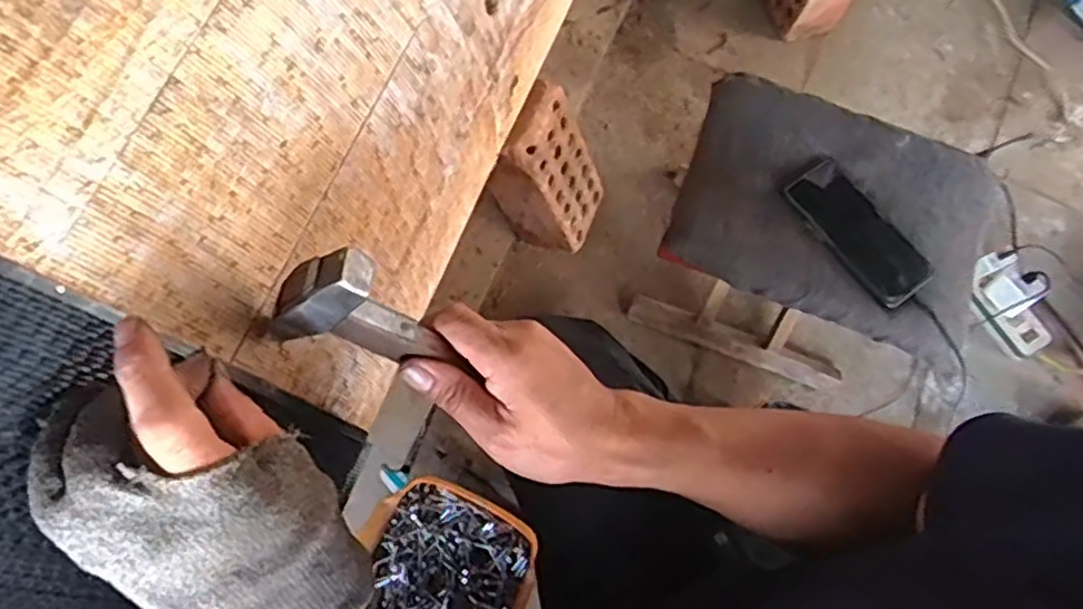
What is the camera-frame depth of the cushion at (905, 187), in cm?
77.8
